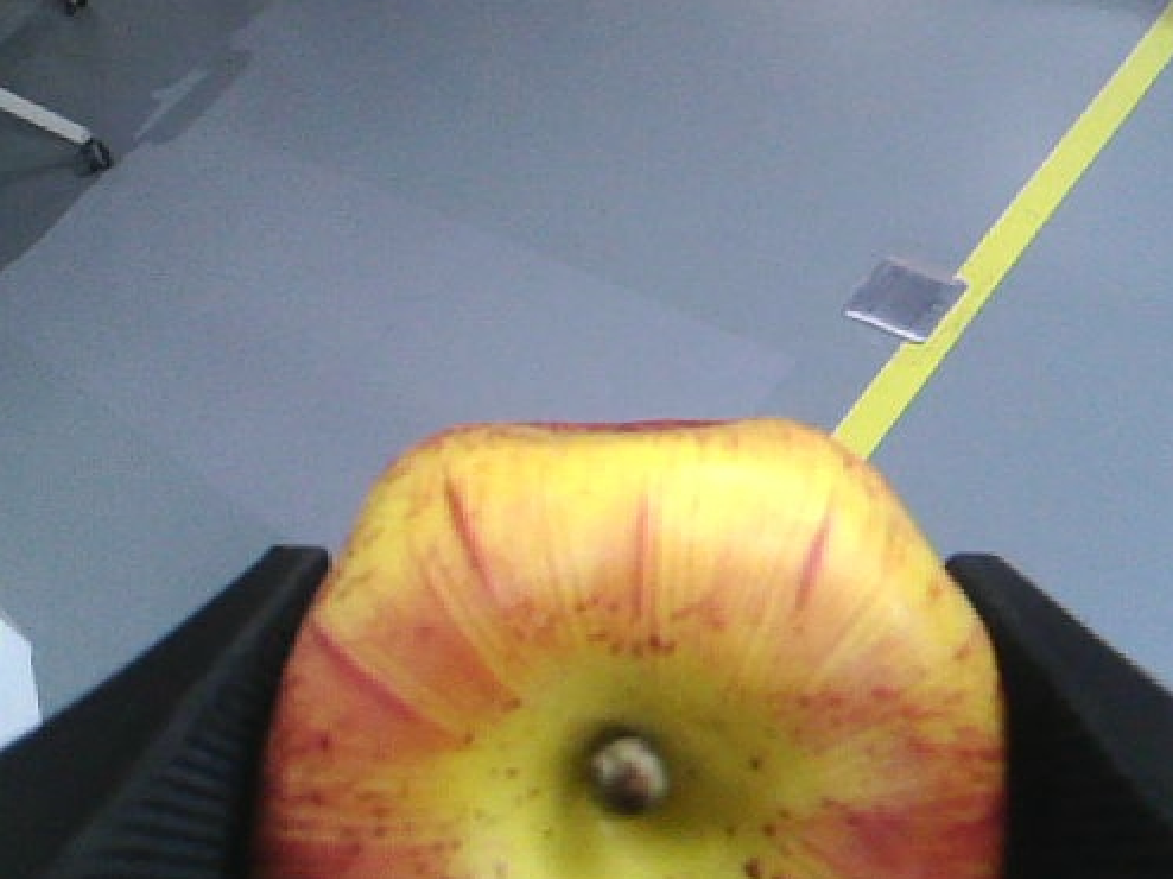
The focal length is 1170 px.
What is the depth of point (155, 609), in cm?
148.3
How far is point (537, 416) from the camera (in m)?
1.548
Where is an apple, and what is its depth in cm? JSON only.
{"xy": [635, 687], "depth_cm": 9.5}
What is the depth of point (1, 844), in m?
0.069
